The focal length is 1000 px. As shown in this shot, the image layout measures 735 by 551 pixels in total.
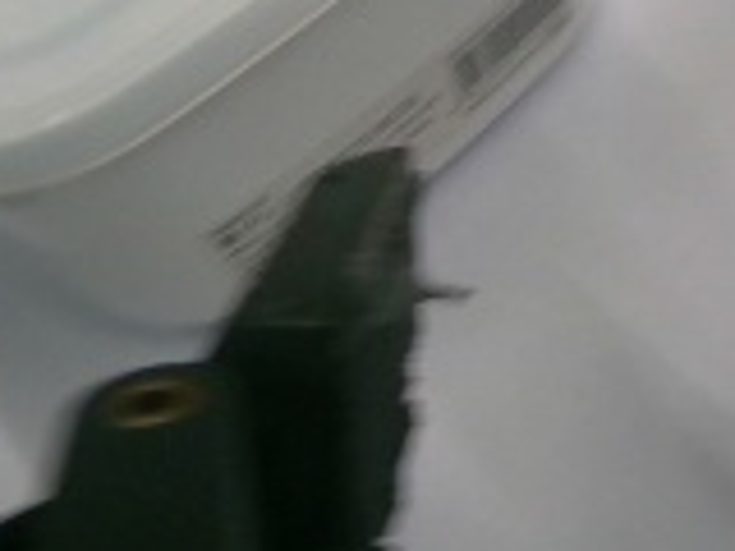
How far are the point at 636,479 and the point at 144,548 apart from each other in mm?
103

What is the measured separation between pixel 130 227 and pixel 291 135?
0.025 metres

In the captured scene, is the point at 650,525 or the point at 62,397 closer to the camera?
the point at 650,525

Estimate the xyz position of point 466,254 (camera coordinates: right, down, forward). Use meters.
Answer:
(0.017, -0.004, 0.169)

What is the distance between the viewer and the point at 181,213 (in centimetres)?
14.8

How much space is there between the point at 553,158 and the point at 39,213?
0.270 ft

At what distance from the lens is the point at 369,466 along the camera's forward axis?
0.079 m

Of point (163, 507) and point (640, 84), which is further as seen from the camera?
point (640, 84)

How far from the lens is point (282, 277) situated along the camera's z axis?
80 mm

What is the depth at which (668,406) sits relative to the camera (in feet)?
0.489

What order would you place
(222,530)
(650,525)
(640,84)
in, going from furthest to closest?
(640,84) → (650,525) → (222,530)

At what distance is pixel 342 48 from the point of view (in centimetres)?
14.3

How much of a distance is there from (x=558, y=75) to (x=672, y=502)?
79 mm

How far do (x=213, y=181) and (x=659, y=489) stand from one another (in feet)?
0.256

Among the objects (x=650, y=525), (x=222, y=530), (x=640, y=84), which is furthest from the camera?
(x=640, y=84)

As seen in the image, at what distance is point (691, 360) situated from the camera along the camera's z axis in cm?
15.1

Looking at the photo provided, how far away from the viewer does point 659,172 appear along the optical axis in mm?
165

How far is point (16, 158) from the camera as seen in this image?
0.121 metres

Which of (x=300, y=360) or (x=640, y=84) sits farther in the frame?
(x=640, y=84)

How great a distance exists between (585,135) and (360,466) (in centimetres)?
11.0

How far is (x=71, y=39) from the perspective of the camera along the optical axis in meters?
0.122

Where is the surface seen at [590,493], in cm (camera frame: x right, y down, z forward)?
(3.3, 3.2, 14.7)

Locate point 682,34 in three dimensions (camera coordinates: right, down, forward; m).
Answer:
(0.058, -0.044, 0.175)
